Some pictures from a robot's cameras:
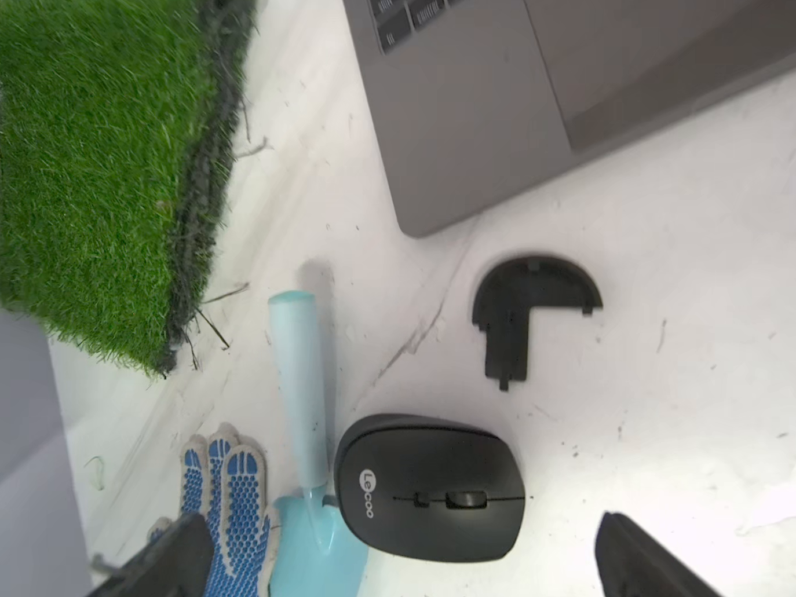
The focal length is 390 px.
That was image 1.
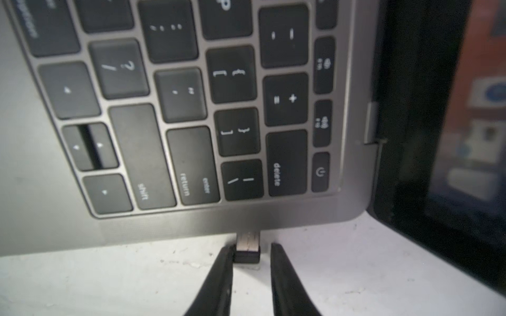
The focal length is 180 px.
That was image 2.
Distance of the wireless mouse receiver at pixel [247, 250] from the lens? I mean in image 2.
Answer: 9.3 cm.
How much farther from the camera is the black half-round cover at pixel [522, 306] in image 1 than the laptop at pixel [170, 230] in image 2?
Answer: 9.2 cm.
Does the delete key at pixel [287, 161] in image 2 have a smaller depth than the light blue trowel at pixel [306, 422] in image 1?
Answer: Yep.
